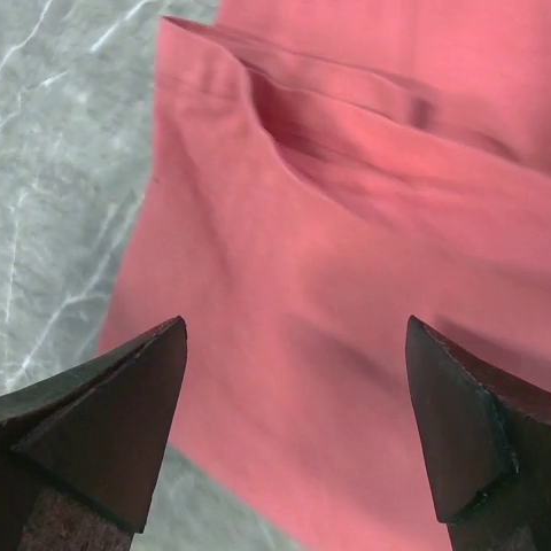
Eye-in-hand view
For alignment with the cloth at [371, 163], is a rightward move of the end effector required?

yes

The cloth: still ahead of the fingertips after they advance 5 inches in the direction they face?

no

